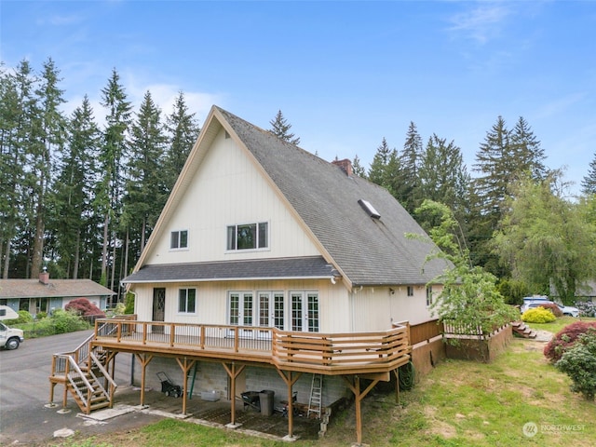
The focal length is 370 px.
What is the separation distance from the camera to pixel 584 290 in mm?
31703

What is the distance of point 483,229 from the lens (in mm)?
44844

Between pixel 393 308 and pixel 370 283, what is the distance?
10.7 ft

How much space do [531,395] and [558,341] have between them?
3.39 meters

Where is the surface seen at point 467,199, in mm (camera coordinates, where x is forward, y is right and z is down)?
(48031, 21804, -3047)

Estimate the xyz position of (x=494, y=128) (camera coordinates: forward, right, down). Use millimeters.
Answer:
(49906, 26256, -12724)

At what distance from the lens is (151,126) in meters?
46.9

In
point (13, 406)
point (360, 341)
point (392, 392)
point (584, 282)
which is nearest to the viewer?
point (360, 341)

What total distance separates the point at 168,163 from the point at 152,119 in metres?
6.25

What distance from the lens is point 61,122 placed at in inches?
1636

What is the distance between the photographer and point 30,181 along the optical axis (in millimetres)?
38625

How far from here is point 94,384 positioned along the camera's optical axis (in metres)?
15.0

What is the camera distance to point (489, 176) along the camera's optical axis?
47.8m

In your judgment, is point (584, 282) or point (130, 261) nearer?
point (584, 282)

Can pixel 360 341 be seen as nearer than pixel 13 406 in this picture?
Yes

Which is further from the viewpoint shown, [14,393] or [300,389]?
[14,393]

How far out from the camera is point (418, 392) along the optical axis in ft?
40.9

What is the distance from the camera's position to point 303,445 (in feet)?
34.1

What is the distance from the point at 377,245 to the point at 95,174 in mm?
43719

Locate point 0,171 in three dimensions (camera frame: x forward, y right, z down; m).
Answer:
(36.66, -29.13, -5.06)

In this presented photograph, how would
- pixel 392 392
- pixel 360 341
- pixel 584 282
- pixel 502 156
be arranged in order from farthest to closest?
pixel 502 156, pixel 584 282, pixel 392 392, pixel 360 341

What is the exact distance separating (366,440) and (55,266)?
150ft

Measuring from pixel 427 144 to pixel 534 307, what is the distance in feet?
88.6
